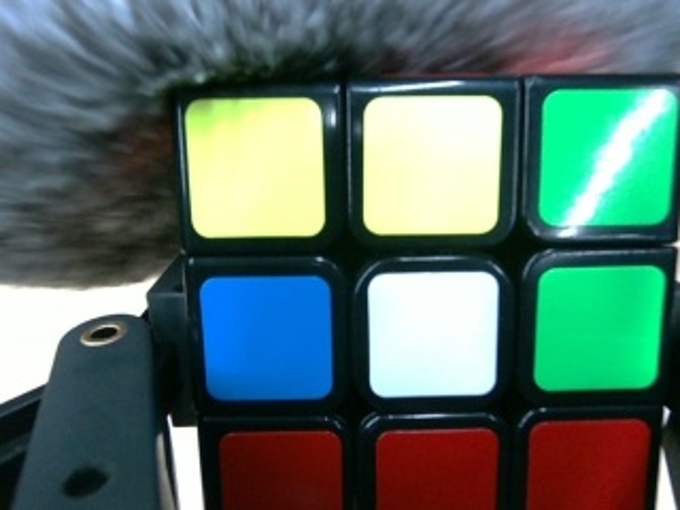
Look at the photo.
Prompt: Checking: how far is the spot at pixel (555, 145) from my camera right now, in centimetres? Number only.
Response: 6.4

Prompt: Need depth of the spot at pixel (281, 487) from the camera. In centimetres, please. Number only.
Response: 7.5

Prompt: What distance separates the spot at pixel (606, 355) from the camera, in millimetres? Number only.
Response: 67

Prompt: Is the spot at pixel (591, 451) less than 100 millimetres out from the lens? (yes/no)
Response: yes

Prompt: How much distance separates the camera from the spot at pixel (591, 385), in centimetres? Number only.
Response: 6.8

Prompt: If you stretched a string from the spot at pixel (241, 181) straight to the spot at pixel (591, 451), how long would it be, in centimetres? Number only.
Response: 6.8

